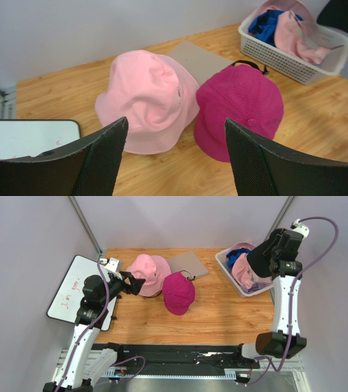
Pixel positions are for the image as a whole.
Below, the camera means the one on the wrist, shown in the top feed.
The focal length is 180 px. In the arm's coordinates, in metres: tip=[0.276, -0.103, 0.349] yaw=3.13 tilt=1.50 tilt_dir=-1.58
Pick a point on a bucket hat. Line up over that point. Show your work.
Bucket hat: pixel (149, 98)
Where the gripper would land: (170, 190)
Error right in the picture: about -0.043 m
Error up in the picture: about 0.107 m
Picture right, in the arm's axes = (cos(yaw), sin(yaw)) = (cos(3.13), sin(3.13)) = (-1.000, 0.012)
Picture up, in the arm's axes = (-sin(yaw), cos(yaw)) = (-0.012, -1.000)
Move = error right * picture right + error up * picture up = -0.043 * (-1.000, 0.012) + 0.107 * (-0.012, -1.000) = (0.042, -0.108) m
Goal = tip + move = (0.276, -0.103) + (0.042, -0.108) = (0.318, -0.211) m
Distance to move = sqrt(0.042^2 + (-0.108)^2) = 0.116 m
Lined up before moving (within 0.02 m)? 0.116 >= 0.02, so no
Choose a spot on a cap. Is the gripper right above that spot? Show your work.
Cap: pixel (241, 108)
Where the gripper would land: (170, 190)
Error right in the picture: about 0.117 m
Error up in the picture: about 0.097 m
Picture right, in the arm's axes = (cos(yaw), sin(yaw)) = (cos(3.13), sin(3.13)) = (-1.000, 0.012)
Picture up, in the arm's axes = (-sin(yaw), cos(yaw)) = (-0.012, -1.000)
Move = error right * picture right + error up * picture up = 0.117 * (-1.000, 0.012) + 0.097 * (-0.012, -1.000) = (-0.118, -0.096) m
Goal = tip + move = (0.276, -0.103) + (-0.118, -0.096) = (0.158, -0.199) m
Distance to move = sqrt((-0.118)^2 + (-0.096)^2) = 0.152 m
Lined up (within 0.02 m)? 0.152 >= 0.02, so no
